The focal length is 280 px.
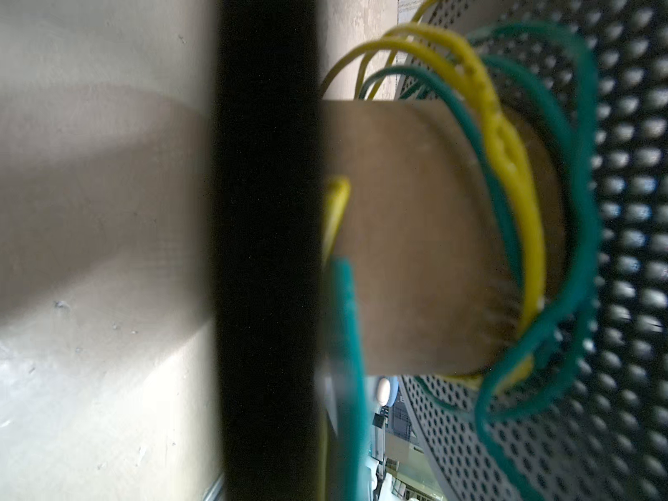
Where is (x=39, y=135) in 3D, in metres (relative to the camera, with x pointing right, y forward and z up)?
(-0.105, 0.086, 0.038)

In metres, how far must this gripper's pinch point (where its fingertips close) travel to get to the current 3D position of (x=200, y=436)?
0.139

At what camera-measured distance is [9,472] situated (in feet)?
0.304

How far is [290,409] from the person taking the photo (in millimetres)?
79

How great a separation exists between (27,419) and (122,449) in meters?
0.052

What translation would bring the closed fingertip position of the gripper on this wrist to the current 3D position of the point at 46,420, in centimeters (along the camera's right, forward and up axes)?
(-10.3, 0.6, -1.6)

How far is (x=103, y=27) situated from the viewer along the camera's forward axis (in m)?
0.099

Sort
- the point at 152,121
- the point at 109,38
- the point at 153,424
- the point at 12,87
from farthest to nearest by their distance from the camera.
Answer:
the point at 153,424 > the point at 152,121 > the point at 109,38 > the point at 12,87

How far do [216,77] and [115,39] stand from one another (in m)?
0.056

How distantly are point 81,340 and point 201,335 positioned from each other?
0.224ft

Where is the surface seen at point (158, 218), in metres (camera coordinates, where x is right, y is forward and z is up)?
(-0.091, 0.133, 0.015)

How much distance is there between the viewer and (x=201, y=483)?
0.628 feet

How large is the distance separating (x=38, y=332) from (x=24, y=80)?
85 mm

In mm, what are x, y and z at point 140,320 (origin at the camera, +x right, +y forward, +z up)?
(-99, 132, -33)

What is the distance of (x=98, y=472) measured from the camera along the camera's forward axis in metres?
0.123

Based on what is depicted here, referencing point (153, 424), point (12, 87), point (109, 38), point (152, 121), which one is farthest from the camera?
point (153, 424)

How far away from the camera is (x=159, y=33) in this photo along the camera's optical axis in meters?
0.121

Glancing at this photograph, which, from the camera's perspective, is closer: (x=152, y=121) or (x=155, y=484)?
(x=152, y=121)

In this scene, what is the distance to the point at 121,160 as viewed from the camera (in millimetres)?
113

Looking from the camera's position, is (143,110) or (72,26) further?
(143,110)

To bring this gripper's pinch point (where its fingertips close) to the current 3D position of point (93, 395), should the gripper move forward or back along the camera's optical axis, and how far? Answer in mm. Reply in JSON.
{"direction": "forward", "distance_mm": 22}

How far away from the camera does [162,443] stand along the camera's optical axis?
156 millimetres

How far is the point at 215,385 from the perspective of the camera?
0.190 metres

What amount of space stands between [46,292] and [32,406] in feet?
0.138

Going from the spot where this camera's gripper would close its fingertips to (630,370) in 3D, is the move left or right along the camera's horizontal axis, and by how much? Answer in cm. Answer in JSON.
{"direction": "right", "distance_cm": 7.1}

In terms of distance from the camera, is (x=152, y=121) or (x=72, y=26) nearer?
(x=72, y=26)

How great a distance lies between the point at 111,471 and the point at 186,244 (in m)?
0.112
